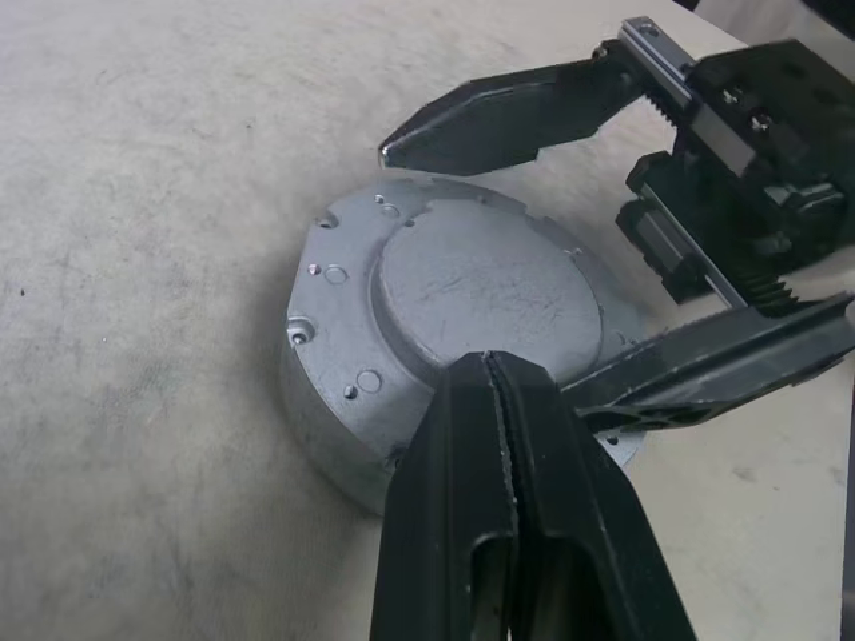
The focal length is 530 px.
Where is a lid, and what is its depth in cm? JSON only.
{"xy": [481, 289], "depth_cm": 11.5}
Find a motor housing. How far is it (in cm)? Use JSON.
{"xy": [322, 429], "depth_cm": 10.1}
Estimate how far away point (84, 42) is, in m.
0.19
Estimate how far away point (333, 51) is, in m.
0.23
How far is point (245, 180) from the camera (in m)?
0.17
